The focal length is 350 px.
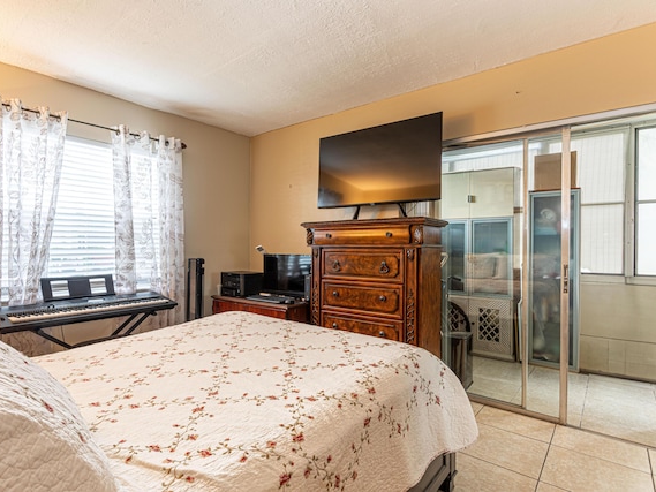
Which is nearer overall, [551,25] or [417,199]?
[551,25]

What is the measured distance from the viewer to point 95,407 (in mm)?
1031

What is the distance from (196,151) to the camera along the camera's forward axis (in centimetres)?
381

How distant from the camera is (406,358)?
4.91 ft

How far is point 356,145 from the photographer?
10.5ft

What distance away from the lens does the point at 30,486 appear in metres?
0.50

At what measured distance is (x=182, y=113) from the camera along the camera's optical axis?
359cm

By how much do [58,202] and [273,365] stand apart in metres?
2.59

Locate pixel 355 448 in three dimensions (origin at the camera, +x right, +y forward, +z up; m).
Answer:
(0.08, 1.05, -0.60)

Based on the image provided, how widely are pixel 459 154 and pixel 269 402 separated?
2688mm

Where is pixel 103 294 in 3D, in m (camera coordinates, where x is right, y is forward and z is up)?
(-1.91, 2.94, -0.41)

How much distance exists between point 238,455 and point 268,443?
0.08 m

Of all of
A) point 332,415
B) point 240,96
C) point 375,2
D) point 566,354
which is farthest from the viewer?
point 240,96

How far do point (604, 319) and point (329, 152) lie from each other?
127 inches

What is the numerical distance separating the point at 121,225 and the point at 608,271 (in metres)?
4.73

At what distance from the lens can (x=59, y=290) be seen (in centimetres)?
272

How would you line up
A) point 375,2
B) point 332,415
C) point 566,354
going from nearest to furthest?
point 332,415 → point 375,2 → point 566,354

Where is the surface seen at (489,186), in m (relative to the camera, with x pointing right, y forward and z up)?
(1.33, 2.95, 0.49)

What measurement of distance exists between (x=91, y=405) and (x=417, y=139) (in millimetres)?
2663

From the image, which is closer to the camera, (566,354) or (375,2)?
(375,2)

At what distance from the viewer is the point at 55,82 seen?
9.23 feet

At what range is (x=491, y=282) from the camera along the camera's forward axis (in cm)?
295
